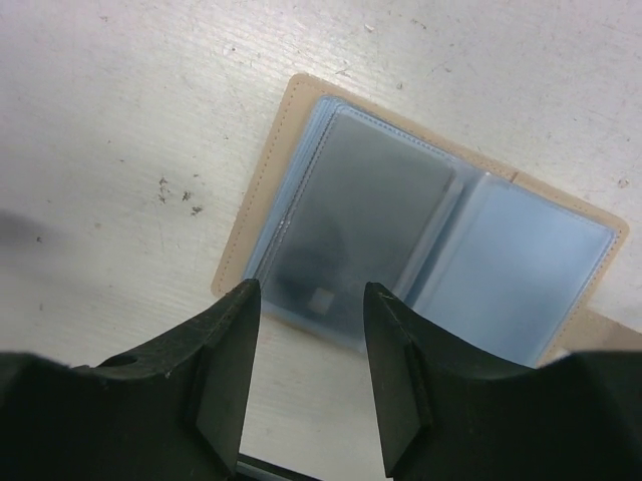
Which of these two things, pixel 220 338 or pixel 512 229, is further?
pixel 512 229

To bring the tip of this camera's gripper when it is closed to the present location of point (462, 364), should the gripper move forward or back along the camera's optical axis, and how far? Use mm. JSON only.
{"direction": "back", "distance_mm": 77}

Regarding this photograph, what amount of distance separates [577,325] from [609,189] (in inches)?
2.50

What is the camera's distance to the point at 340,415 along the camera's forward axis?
198mm

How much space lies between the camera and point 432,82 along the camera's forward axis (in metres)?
0.16

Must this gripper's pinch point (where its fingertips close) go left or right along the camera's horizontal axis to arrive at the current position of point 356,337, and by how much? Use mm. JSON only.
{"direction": "right", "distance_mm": 20}

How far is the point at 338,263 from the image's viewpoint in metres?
0.17

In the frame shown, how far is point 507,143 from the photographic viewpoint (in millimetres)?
167

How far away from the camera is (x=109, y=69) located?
162mm

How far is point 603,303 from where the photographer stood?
0.18 meters

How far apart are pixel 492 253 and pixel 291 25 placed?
0.421 ft

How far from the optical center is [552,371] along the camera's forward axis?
0.126 feet

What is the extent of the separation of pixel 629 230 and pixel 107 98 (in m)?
0.23

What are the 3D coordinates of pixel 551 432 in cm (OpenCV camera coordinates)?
(2.3, 1.9, 3.9)

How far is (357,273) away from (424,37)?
0.10 metres

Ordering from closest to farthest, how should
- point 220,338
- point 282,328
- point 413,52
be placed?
point 220,338 → point 413,52 → point 282,328

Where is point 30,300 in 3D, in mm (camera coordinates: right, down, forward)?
(-138, 29, 187)

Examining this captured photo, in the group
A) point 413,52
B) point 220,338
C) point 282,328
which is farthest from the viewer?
point 282,328

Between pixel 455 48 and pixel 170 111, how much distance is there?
121mm

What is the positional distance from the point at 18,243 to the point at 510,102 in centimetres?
22.6

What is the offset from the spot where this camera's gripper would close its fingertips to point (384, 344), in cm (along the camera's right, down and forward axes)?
(2.1, 1.0, -4.3)

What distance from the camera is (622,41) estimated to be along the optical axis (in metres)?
0.16

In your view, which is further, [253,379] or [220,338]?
[253,379]

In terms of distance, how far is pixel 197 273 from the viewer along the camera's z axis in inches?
7.16

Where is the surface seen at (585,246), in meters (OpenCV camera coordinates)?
(0.113, 0.003, 0.165)

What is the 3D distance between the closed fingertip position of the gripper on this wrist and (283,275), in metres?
0.03

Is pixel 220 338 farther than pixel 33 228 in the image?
No
